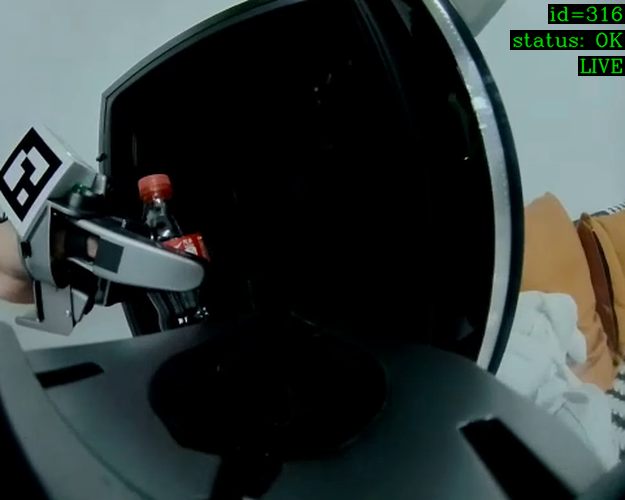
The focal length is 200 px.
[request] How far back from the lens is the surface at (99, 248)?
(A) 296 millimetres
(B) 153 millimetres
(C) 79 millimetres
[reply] C
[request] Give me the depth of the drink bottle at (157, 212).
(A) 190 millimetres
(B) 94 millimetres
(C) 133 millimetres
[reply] C
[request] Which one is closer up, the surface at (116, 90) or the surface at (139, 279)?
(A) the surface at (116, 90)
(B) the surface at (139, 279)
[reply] B
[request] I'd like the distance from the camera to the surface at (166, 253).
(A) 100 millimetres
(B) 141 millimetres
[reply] A
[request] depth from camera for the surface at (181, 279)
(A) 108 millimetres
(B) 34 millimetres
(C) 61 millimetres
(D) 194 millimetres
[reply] A
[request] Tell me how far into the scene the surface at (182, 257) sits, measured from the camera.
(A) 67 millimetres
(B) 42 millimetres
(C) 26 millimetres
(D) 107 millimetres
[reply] D
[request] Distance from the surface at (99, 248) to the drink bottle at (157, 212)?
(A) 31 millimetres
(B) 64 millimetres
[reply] B
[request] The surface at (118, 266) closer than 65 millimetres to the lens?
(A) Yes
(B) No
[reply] B
